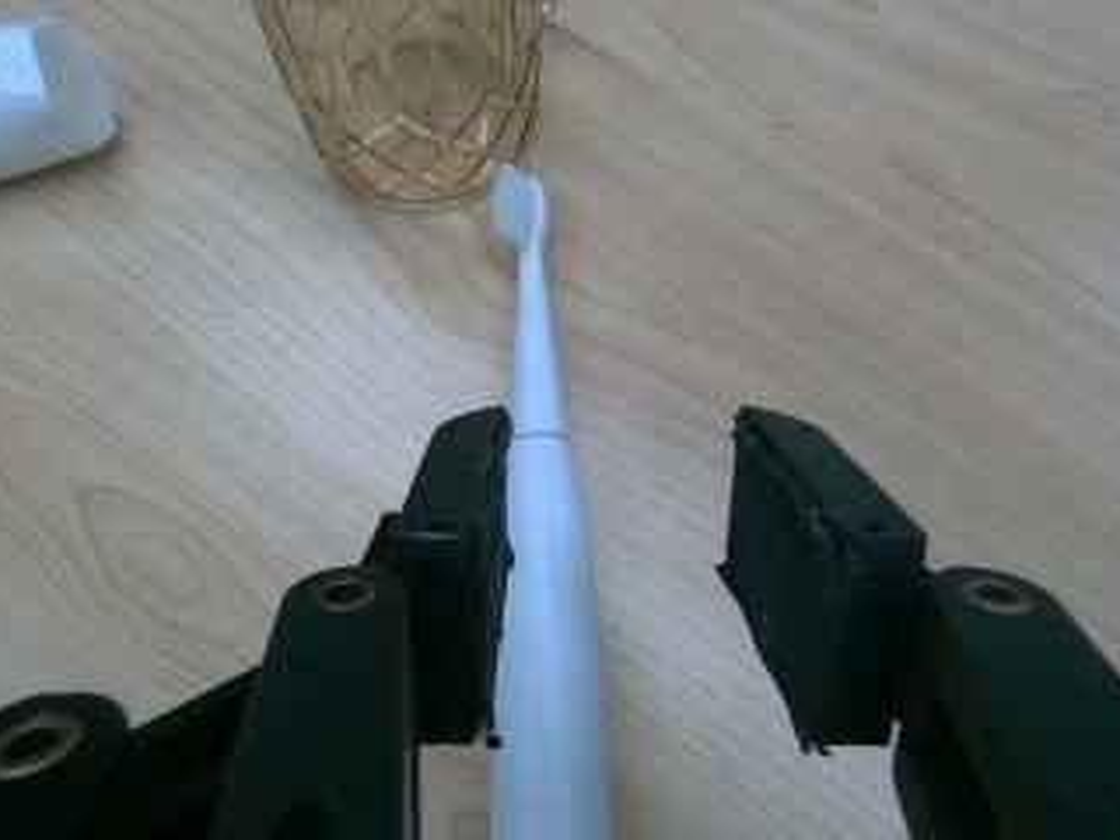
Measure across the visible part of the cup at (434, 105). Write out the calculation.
True size ≈ 6.4 cm
Edges: (299, 105), (533, 105)
Size in the image = 533 - 299 = 234 px
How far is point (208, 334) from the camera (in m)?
0.21
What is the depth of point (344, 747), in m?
0.05
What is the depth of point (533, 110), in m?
0.23
